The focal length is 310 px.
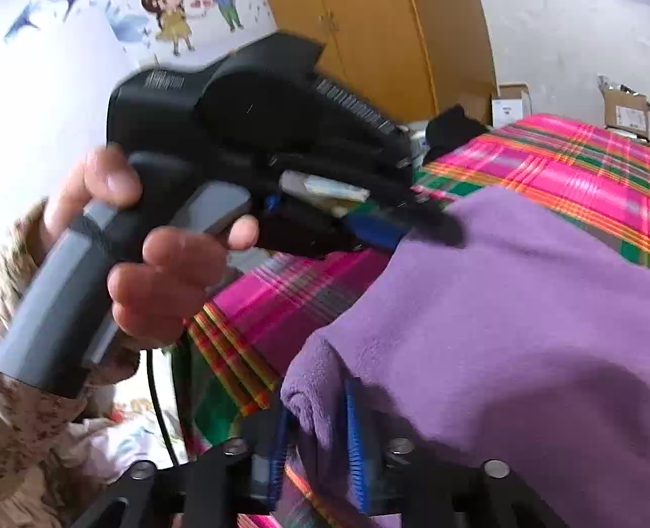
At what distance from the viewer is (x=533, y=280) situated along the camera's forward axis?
0.132 metres

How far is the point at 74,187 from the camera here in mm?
87

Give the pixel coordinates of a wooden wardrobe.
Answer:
[364,25]

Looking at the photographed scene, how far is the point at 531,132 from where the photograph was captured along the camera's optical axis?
0.359m

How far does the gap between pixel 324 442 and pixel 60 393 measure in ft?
0.335

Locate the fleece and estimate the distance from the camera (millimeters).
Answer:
(524, 353), 106 millimeters

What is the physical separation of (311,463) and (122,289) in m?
0.091

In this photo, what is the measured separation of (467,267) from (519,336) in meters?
0.047

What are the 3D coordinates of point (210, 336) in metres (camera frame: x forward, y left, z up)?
(0.186, 0.074, -0.045)

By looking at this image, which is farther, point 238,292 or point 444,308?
point 238,292

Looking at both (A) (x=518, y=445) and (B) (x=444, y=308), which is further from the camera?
(B) (x=444, y=308)

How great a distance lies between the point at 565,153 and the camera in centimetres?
28.4

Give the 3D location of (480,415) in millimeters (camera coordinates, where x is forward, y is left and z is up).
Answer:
(97, -60, -56)

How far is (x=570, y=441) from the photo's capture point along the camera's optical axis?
0.077m

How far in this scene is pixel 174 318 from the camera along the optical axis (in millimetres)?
105

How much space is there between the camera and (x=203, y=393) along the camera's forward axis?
151mm

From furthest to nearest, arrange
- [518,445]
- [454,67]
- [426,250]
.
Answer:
[454,67], [426,250], [518,445]

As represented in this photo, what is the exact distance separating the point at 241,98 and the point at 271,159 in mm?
30

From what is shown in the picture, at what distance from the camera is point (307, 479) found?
0.099 meters
